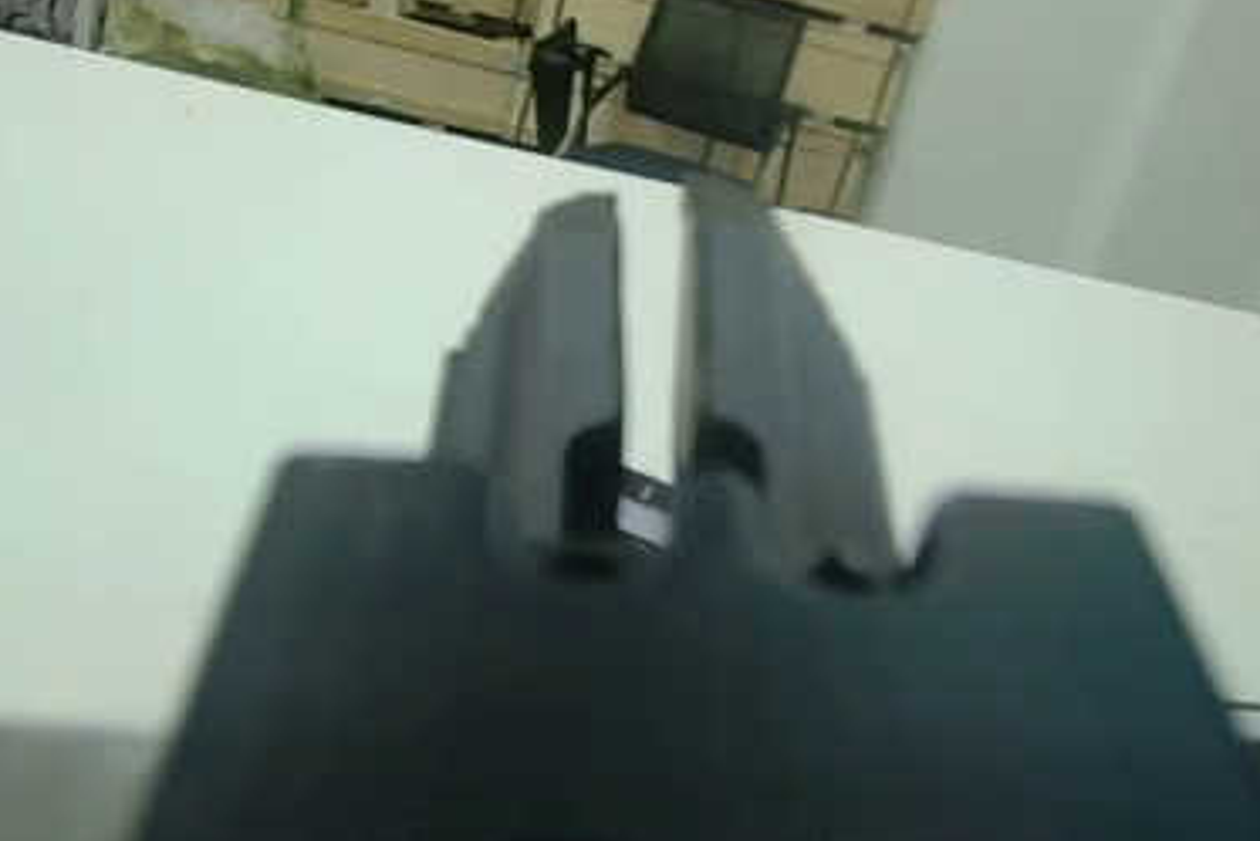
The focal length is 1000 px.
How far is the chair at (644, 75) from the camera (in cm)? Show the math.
Real size: about 76.7 cm
Opposite edges: (534, 56), (783, 99)
Size in pixels = sqrt((783 - 534)^2 + (99 - 56)^2) = 253 px
Distance = focal length * real size / size in pixels = 1000 * 76.7 / 253 = 303.2 cm
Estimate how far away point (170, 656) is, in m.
0.190
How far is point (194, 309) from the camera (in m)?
0.341
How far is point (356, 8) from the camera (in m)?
3.006
